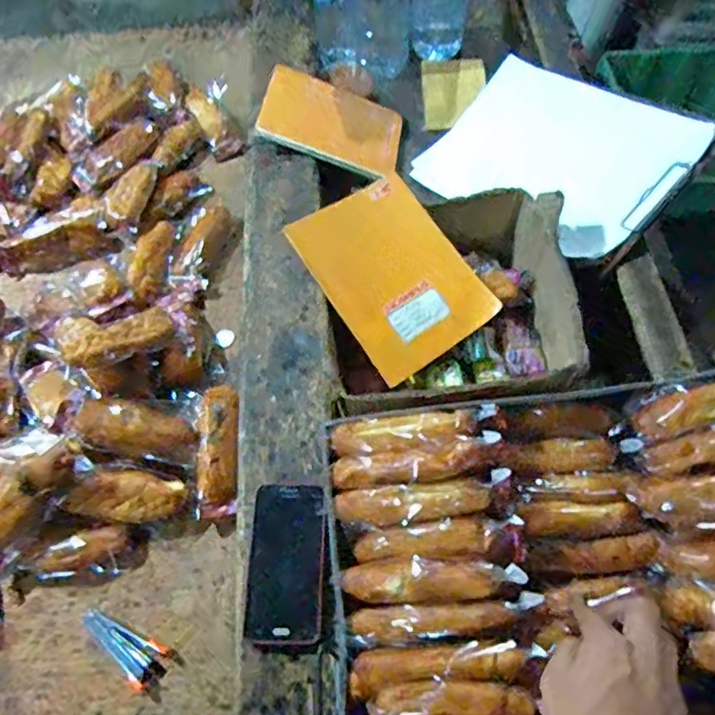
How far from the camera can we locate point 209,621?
58.1 centimetres

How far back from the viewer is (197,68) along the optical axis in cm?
105.0

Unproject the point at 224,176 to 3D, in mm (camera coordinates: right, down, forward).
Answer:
(-209, -284, 866)

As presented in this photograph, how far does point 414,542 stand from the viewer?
18.31 inches

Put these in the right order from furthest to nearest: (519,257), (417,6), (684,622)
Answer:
(417,6) → (519,257) → (684,622)

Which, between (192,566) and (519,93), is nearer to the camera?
(192,566)

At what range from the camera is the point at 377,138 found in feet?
2.799

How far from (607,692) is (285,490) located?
1.052 feet

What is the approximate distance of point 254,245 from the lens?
74.7 cm

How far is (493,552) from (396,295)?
0.295 m

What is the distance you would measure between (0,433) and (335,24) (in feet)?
2.642

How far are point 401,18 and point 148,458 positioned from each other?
815 mm

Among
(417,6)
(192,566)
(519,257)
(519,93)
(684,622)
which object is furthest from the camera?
(417,6)

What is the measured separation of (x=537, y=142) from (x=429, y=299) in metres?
0.426

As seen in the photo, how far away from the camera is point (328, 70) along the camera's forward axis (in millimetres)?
971

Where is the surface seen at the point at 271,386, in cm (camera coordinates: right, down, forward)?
(-10.0, 3.4, 64.2)

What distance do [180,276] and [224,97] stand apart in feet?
1.171

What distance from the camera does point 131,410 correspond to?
2.055 ft

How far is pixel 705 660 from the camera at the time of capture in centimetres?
38.7

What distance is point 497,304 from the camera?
627 millimetres

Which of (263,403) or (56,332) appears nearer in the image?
(263,403)

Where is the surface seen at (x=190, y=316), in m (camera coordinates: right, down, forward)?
(-0.225, -0.055, 0.741)

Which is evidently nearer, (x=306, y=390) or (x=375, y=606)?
(x=375, y=606)
